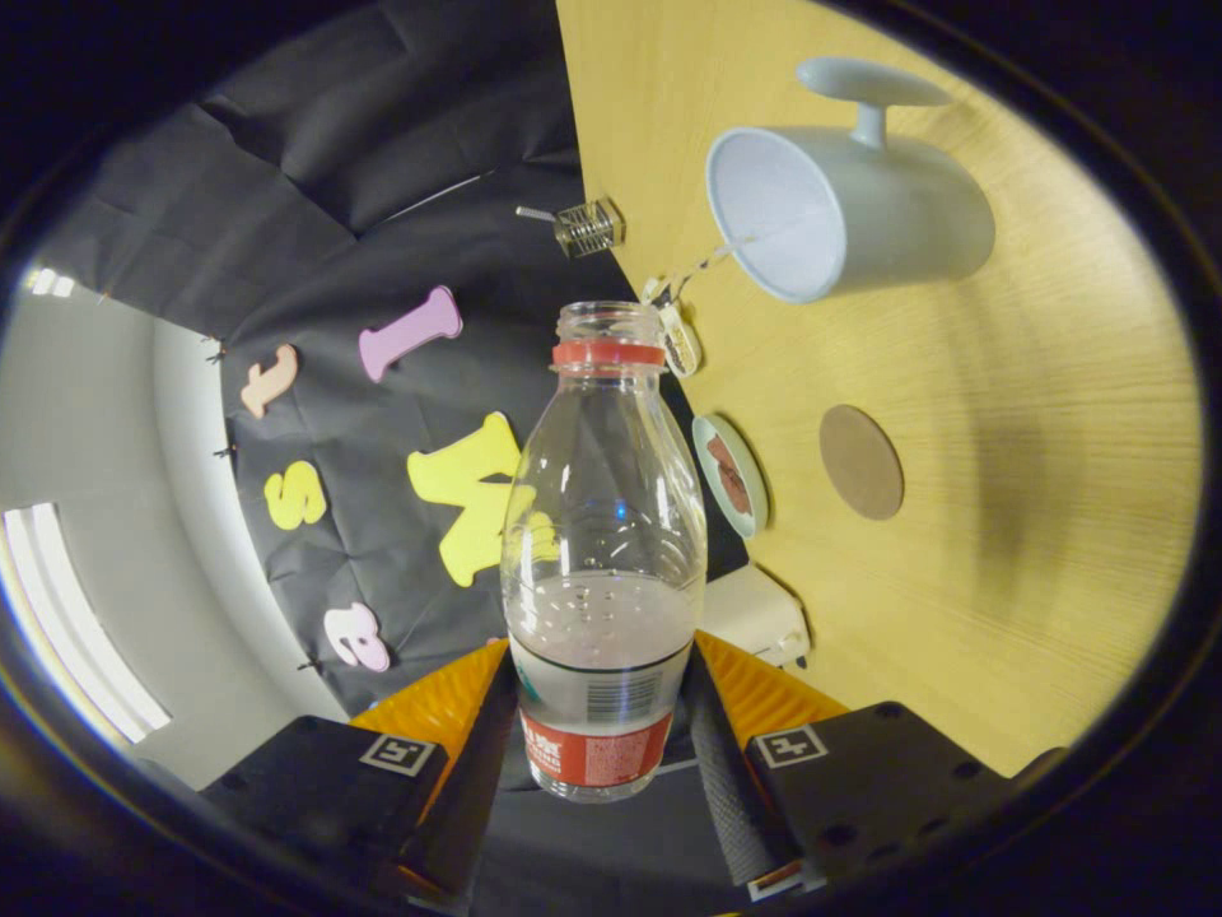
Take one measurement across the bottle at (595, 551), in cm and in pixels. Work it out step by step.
Actual size ~ 5.4 cm
Edge pixels: (504, 542), (706, 562)
Size in pixels = sqrt((706 - 504)**2 + (562 - 542)**2) = 203 px
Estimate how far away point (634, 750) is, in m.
0.106
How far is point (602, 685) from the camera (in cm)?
9.8
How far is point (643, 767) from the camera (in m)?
0.111
